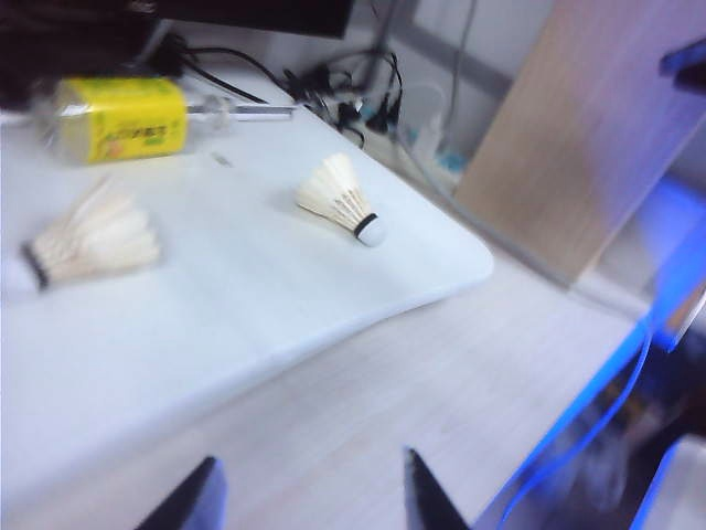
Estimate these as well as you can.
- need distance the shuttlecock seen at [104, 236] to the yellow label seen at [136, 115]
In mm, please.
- About 153 millimeters.
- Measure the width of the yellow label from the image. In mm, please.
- About 80 millimeters across.
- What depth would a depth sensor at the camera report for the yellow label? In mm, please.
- Somewhere near 408 millimeters.
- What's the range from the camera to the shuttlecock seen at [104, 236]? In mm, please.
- Somewhere near 301 millimeters.
